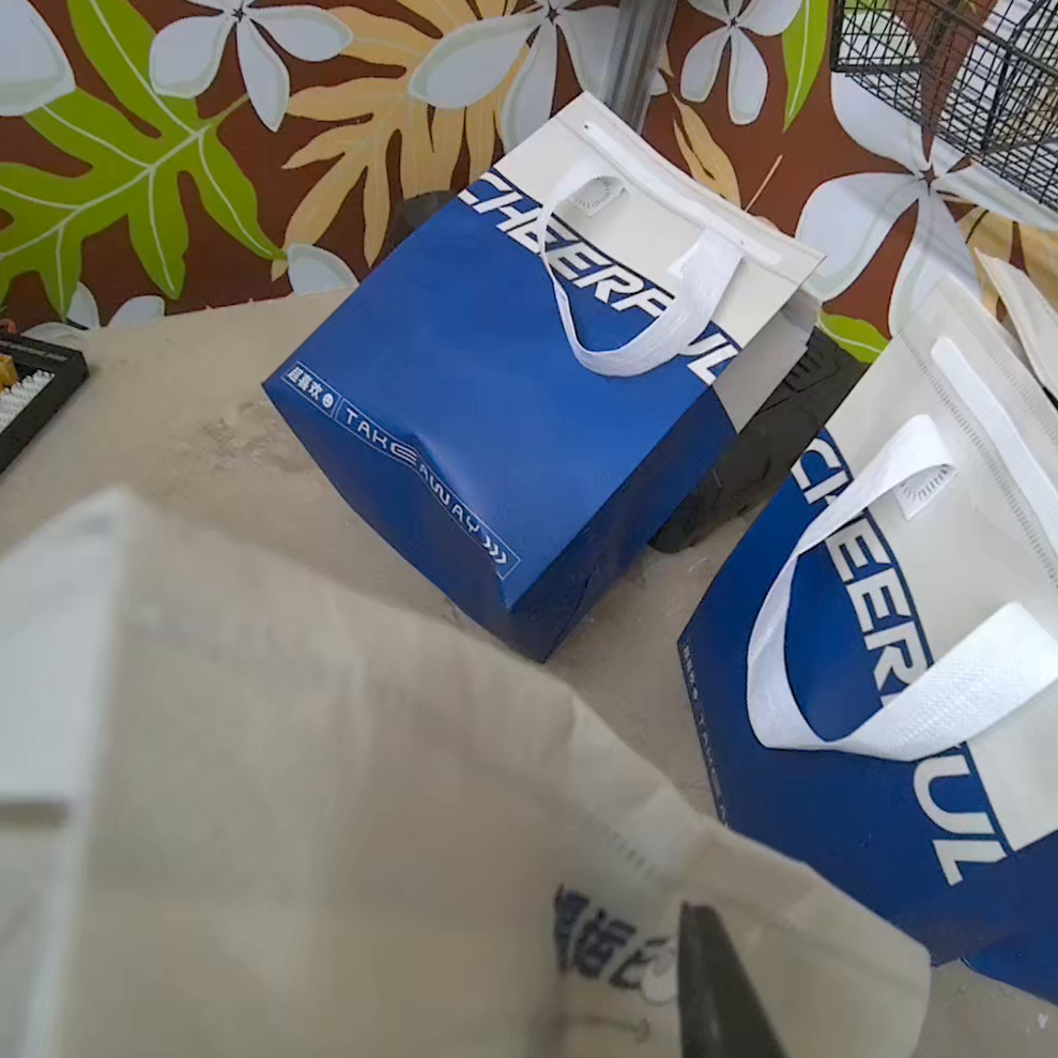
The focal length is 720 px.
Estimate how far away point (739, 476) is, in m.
0.513
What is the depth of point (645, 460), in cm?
37.3
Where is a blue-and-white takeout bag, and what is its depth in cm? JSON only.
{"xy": [521, 393], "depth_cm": 37.9}
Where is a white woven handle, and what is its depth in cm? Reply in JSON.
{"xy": [1007, 660], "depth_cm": 23.2}
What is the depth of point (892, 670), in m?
0.293
